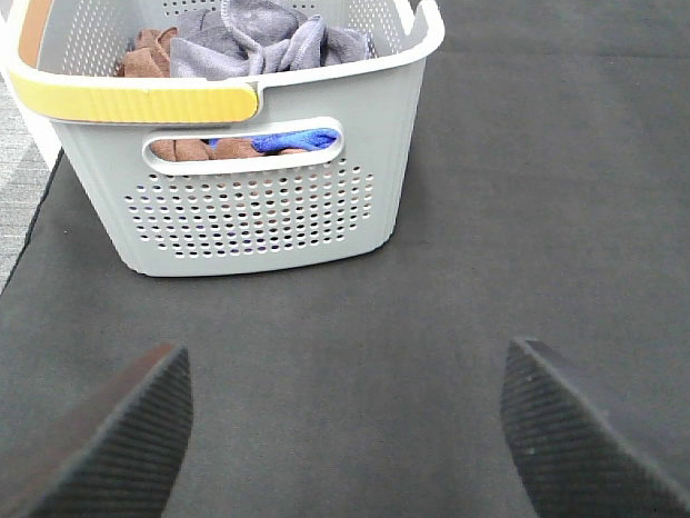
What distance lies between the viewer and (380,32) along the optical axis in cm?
48.8

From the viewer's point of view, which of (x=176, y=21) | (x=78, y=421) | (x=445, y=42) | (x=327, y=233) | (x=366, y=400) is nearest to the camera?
(x=78, y=421)

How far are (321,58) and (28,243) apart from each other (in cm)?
30.5

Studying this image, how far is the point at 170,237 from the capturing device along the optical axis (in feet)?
1.306

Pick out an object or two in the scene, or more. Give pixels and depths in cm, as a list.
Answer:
- greyish-lavender towel [260, 39]: 50.5 cm
- brown cloth [148, 55]: 51.2 cm
- perforated grey basket [260, 217]: 38.9 cm

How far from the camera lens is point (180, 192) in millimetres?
361

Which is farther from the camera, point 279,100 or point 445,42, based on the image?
point 445,42

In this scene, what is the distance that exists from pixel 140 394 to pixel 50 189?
488 mm

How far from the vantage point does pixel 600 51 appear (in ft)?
2.249

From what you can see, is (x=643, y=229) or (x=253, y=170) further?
(x=643, y=229)

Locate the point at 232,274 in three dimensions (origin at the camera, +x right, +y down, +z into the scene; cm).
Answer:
(-9.2, 1.2, 45.1)

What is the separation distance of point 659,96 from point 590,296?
325mm

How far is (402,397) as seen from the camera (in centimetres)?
38.8

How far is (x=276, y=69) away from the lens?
49.8 centimetres

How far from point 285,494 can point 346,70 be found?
25.7cm

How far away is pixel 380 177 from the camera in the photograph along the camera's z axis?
1.283 feet

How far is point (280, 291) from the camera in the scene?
17.38 inches

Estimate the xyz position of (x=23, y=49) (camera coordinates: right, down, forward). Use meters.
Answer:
(-0.187, -0.122, 0.318)
